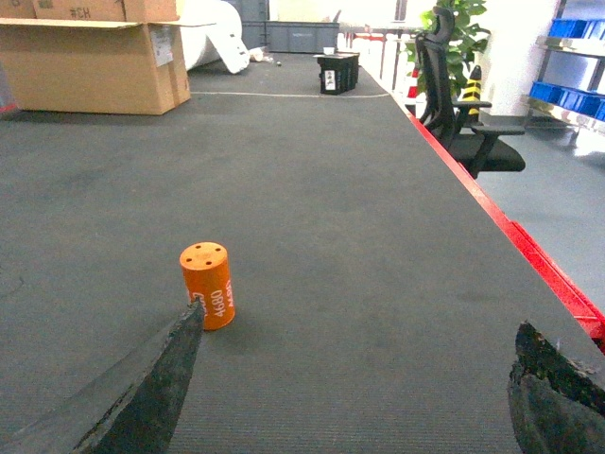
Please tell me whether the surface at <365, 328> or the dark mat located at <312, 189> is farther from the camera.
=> dark mat located at <312, 189>
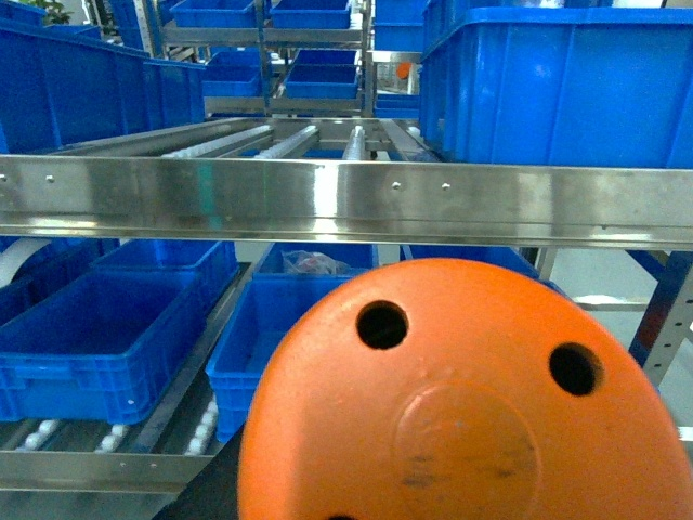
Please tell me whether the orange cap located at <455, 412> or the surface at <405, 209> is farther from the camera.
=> surface at <405, 209>
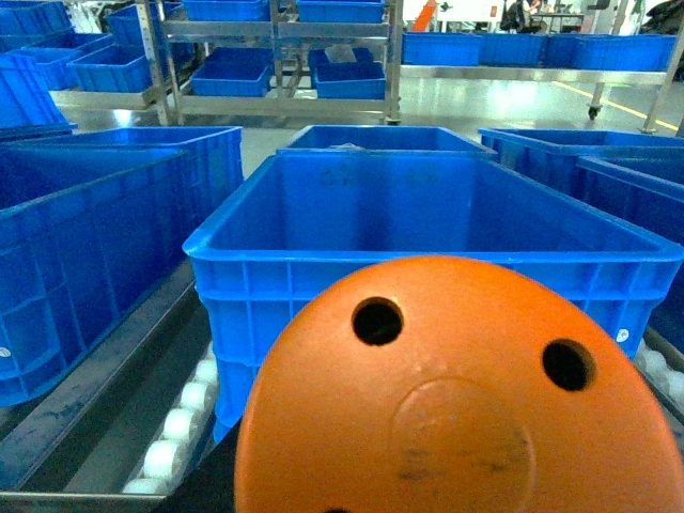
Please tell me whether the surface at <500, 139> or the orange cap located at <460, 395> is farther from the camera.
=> surface at <500, 139>
